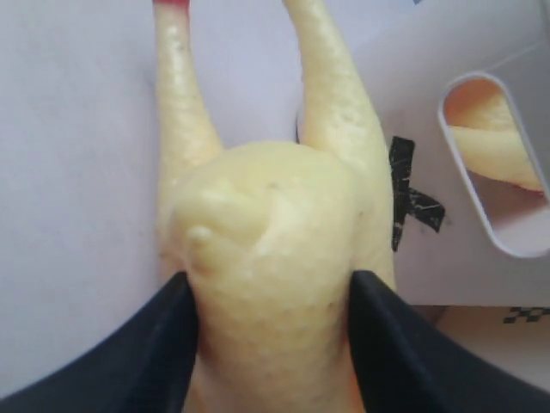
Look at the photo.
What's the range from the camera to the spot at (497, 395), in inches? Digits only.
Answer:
2.4
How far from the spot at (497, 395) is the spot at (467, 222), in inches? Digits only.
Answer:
5.2
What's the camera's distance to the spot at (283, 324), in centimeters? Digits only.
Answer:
9.9
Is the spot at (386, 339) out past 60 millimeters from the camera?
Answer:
Yes.
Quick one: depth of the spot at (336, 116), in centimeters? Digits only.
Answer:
12.8
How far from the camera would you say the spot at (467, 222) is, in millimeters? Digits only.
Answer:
184
